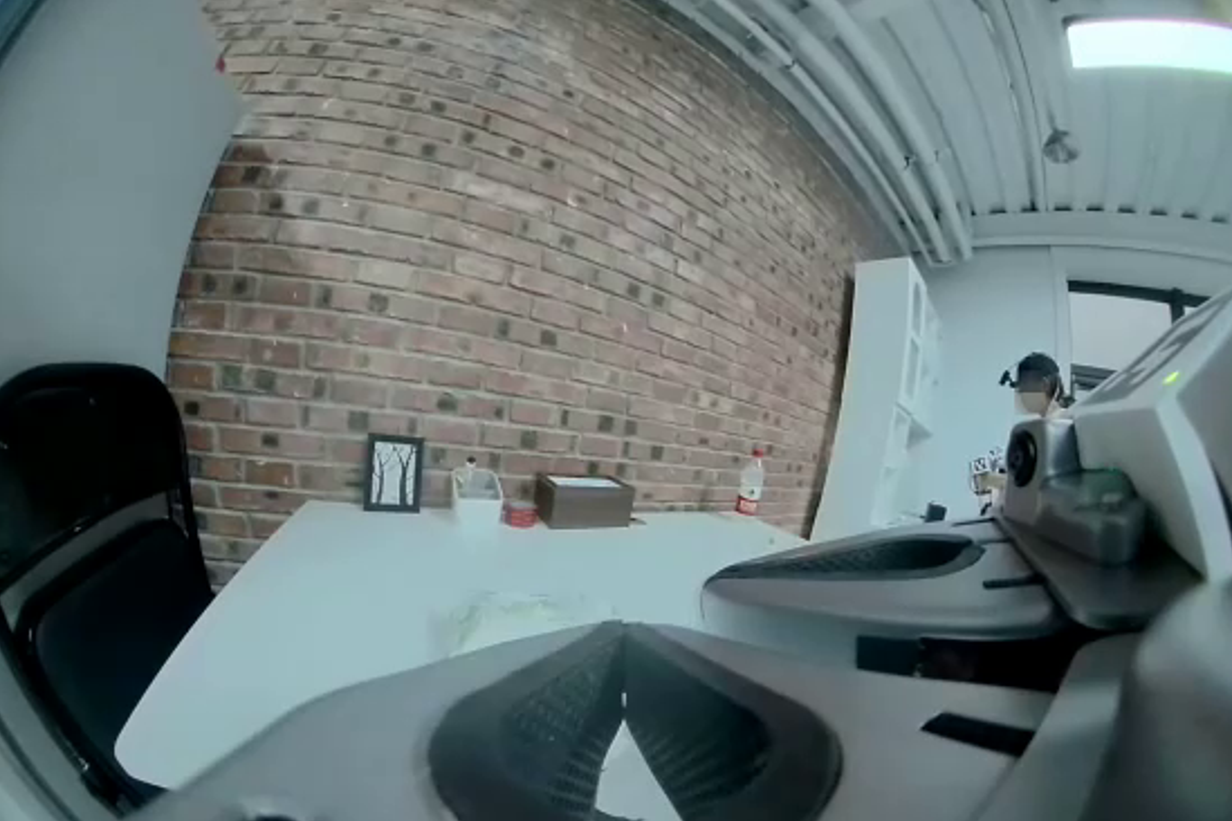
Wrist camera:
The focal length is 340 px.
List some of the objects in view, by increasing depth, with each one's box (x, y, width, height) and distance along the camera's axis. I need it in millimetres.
1. white basket: [451, 469, 52, 63], 600 mm
2. black picture frame: [364, 433, 60, 81], 605 mm
3. red container: [503, 500, 36, 29], 660 mm
4. brown tissue box: [534, 476, 101, 53], 682 mm
5. plastic bottle: [734, 449, 31, 67], 930 mm
6. white shelf: [812, 258, 131, 283], 1130 mm

